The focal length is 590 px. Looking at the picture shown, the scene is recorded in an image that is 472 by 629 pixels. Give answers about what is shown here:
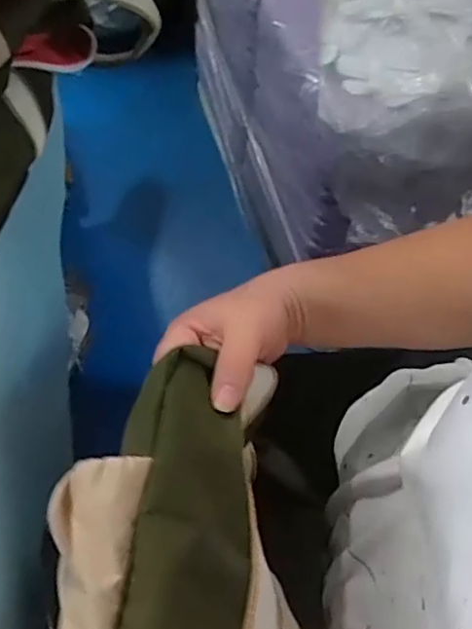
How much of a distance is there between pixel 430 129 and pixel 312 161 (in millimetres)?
186

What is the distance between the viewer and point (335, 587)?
47.2 cm

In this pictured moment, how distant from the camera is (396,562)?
0.394 metres

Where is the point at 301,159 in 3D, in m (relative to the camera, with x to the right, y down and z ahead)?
(0.103, -0.246, 0.922)

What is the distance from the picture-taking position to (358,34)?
841mm

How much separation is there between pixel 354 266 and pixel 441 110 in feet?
1.471

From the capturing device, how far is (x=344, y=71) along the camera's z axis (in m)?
0.827

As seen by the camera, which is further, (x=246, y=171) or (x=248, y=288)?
(x=246, y=171)

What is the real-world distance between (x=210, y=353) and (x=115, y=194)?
1114 millimetres

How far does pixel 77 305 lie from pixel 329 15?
0.700m

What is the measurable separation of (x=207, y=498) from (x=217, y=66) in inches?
45.81

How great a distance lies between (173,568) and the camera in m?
0.278

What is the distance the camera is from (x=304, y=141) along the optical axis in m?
0.887

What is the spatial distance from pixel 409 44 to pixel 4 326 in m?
0.679

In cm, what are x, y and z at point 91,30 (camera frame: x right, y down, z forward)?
(-14.0, -27.6, 55.3)

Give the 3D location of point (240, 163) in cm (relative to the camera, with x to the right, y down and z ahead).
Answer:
(1.0, -33.1, 127.0)

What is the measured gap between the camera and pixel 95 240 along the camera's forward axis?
1.373 meters

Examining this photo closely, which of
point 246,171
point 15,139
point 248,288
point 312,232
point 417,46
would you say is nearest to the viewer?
point 248,288

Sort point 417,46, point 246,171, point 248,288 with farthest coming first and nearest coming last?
point 246,171, point 417,46, point 248,288

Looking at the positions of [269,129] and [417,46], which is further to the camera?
[269,129]

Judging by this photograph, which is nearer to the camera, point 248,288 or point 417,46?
point 248,288

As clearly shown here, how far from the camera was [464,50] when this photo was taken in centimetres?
82.3

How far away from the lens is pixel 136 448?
0.320 meters
